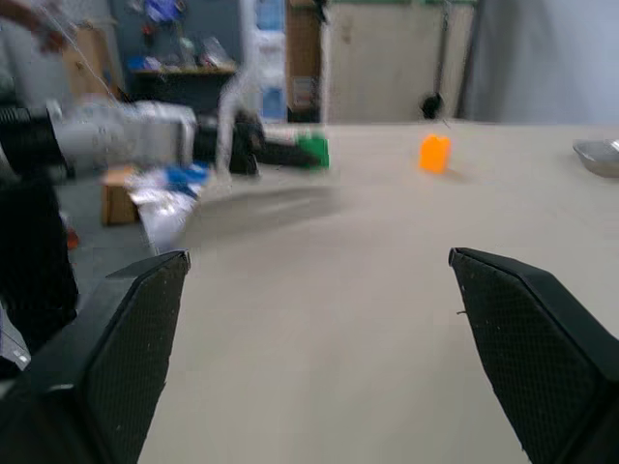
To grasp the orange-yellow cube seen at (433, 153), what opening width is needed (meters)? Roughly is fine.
Approx. 0.04 m.
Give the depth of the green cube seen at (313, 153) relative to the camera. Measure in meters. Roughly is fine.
Approx. 0.44 m.
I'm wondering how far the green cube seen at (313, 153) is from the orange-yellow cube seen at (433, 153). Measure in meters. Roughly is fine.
Approx. 0.19 m.
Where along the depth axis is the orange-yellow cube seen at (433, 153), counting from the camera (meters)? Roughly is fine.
Approx. 0.53 m.
